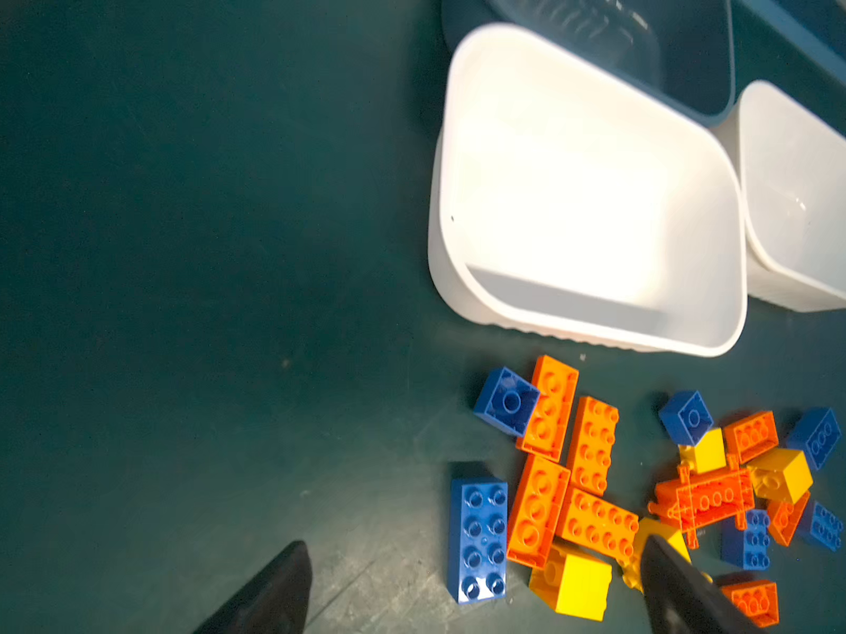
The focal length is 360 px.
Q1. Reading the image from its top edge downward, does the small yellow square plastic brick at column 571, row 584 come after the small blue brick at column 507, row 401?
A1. yes

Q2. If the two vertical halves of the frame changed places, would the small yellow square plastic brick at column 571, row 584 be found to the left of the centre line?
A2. yes

